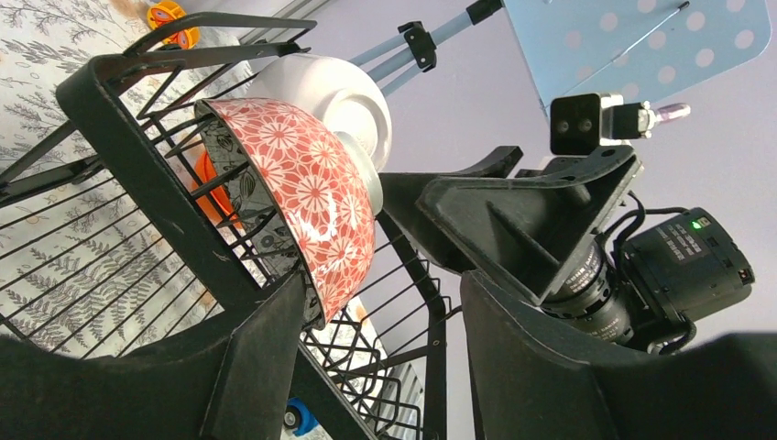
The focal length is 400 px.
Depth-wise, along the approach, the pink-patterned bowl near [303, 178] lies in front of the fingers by 2.2 centimetres.
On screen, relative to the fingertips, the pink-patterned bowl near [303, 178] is higher.
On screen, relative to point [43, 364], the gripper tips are higher.
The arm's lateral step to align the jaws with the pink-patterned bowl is 2.9 centimetres left.
